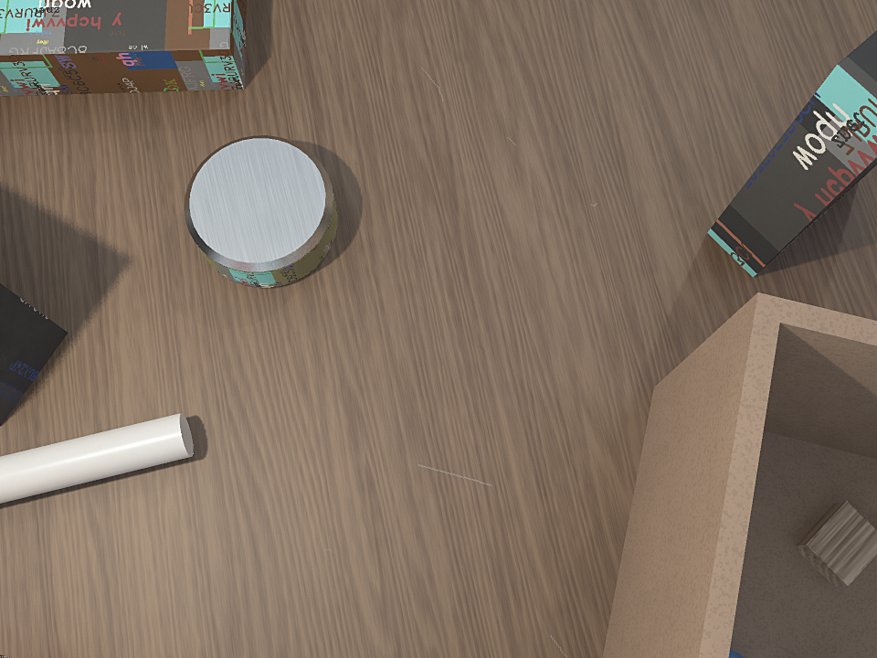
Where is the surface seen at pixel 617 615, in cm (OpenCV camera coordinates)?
(9.2, 14.8, 46.7)

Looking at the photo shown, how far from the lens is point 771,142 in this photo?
0.564 m

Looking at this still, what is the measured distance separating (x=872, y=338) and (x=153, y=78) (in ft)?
1.408

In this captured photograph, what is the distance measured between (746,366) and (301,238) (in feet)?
0.849

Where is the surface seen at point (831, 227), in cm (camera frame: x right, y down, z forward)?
(23.9, -6.2, 54.8)

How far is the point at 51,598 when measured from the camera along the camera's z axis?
0.482m

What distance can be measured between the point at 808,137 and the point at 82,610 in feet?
1.434

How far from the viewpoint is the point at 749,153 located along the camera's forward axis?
562 mm

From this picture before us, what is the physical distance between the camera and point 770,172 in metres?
0.456

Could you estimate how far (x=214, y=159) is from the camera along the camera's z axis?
1.698 ft

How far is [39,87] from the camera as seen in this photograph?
0.558 m

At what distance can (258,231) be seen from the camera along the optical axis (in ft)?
1.658

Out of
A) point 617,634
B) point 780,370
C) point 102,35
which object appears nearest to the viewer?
point 780,370

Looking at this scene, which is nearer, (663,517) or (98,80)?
(663,517)

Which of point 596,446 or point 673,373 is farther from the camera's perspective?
point 596,446

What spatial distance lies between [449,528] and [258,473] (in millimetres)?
110

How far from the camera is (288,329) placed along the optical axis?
1.725 feet
